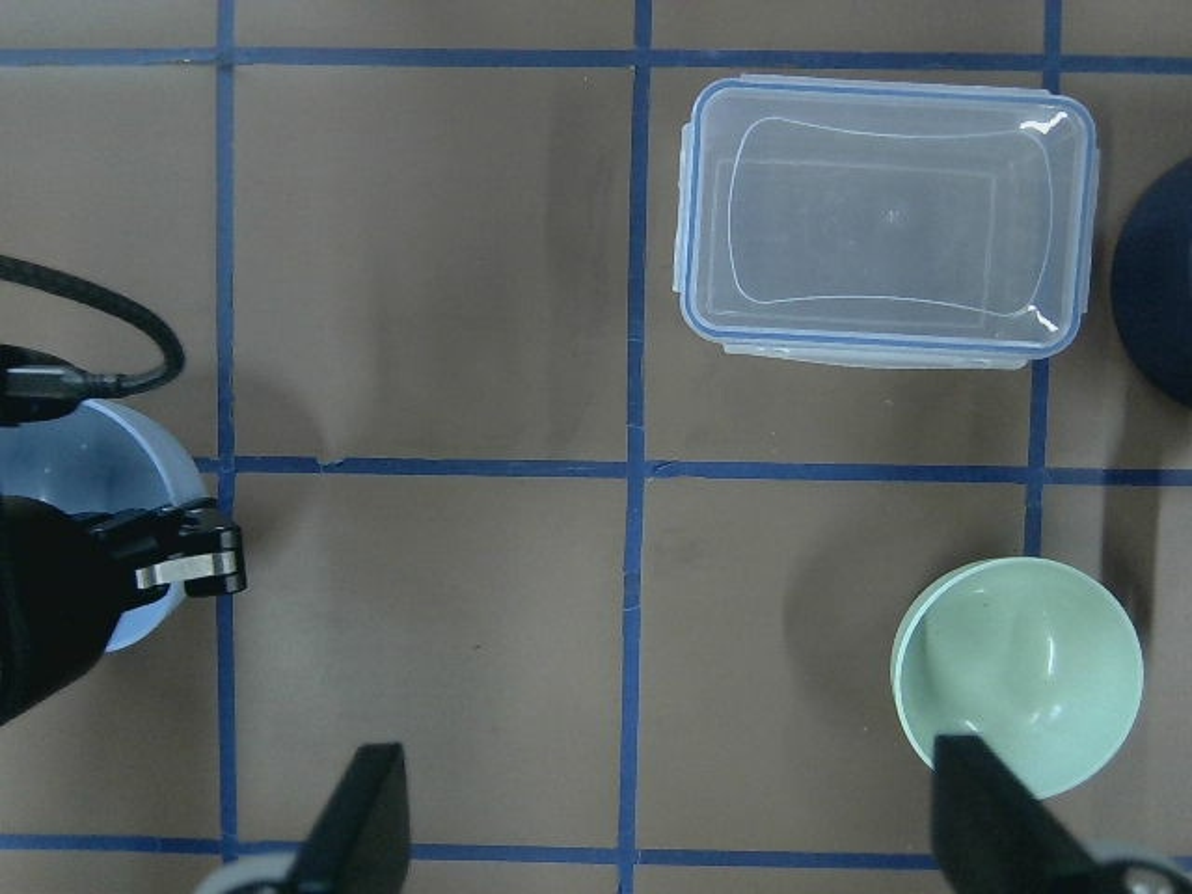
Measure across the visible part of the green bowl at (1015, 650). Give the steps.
Actual size ≈ 13.7 cm
Opposite edges: (896, 634), (1139, 707)
Size in pixels = √((1139 - 896)² + (707 - 634)²) = 254 px
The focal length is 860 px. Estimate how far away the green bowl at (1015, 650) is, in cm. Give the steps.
Depth = focal length × actual size / size in pixels = 860 × 13.7 / 254 = 46.4 cm
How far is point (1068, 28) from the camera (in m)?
0.496
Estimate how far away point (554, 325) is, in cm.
51.0
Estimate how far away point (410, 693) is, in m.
0.526
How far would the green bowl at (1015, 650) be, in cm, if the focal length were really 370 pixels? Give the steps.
Depth = focal length × actual size / size in pixels = 370 × 13.7 / 254 = 20.0 cm
